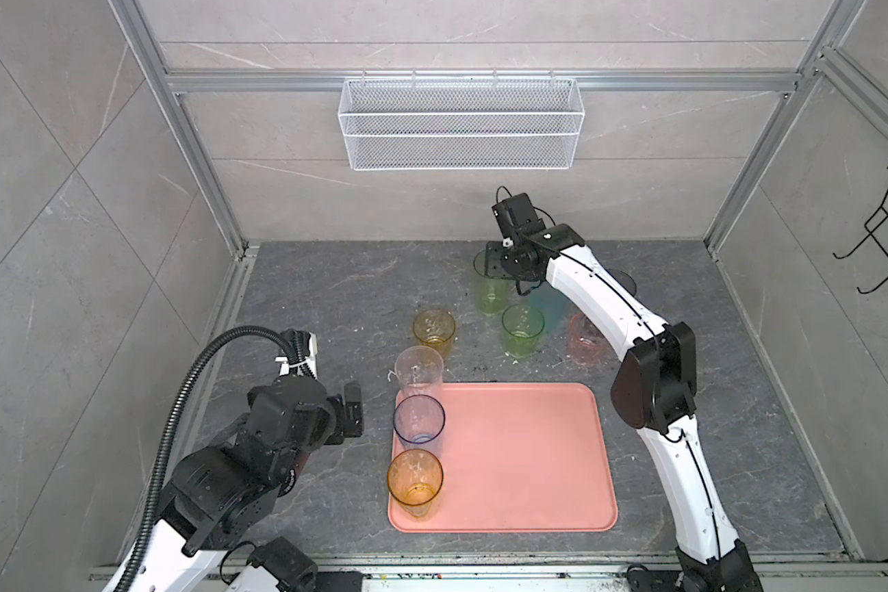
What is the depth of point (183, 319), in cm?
103.0
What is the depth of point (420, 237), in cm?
125.6
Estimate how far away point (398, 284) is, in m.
1.152
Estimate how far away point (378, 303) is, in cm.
112.1
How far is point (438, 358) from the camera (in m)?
0.860
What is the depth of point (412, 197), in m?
1.174
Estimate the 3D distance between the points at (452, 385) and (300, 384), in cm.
51.6
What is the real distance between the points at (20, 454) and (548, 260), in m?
0.750
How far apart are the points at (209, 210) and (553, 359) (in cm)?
84.1
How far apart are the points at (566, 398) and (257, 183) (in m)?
0.824
